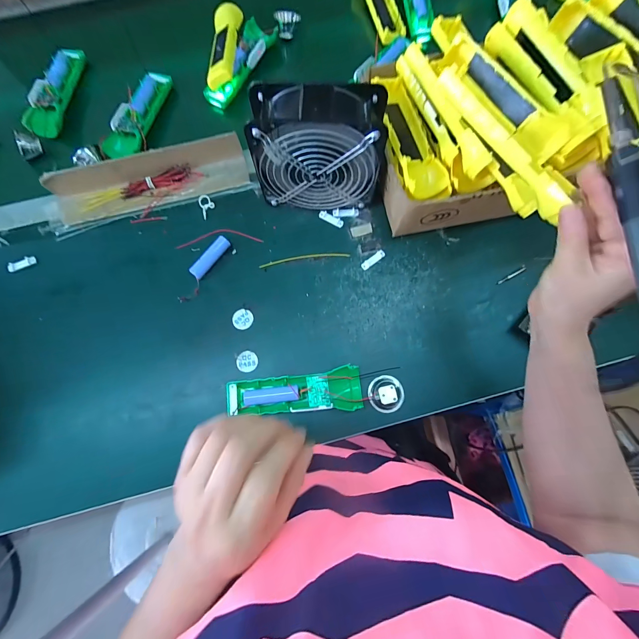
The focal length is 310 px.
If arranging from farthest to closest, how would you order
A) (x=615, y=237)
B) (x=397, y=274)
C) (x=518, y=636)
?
(x=397, y=274) > (x=615, y=237) > (x=518, y=636)

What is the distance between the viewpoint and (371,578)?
188mm

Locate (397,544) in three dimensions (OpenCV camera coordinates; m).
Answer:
(0.051, 0.146, 0.204)

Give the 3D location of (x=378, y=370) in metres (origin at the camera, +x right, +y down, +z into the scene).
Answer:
(0.077, 0.066, 0.406)

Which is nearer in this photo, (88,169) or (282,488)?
(282,488)

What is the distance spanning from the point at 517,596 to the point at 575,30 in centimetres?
55.7

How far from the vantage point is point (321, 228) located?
17.74 inches

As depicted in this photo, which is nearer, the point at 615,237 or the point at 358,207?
the point at 615,237

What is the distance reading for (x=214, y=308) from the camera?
424 mm

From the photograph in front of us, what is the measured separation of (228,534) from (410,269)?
36.9cm

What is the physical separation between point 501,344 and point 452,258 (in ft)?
0.433

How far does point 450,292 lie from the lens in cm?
42.6

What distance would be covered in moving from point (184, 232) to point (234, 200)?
8.6 cm

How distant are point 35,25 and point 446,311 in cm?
99.8

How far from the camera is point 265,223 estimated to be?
1.488 ft

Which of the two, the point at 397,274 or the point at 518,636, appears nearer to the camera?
the point at 518,636

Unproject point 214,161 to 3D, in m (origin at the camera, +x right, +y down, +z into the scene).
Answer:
(-0.159, -0.239, 0.473)

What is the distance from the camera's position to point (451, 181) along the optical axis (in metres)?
0.368

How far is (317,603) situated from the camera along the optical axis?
0.577 ft

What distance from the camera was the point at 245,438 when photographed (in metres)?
0.185

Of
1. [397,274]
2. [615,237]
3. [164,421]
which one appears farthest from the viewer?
[397,274]

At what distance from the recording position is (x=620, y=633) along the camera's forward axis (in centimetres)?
16.7

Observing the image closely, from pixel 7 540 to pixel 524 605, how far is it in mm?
1550
